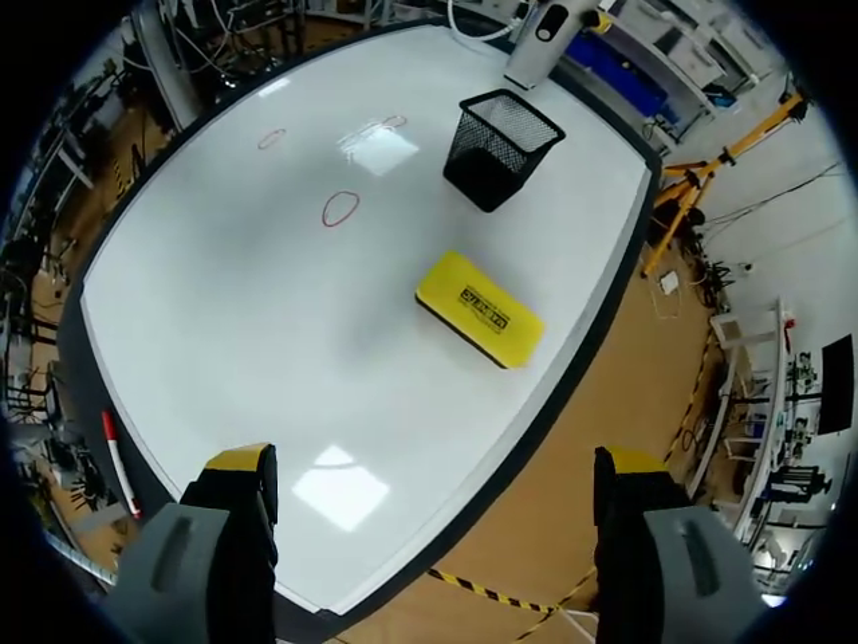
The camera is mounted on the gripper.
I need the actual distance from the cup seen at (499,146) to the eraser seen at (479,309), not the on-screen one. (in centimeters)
about 13.7 cm
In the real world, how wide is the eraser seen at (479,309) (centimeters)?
about 5.3 cm
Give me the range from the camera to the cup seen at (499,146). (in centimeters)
about 19.1 cm
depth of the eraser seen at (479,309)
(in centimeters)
about 22.8 cm
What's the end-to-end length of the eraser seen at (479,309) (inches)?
about 4.4 in
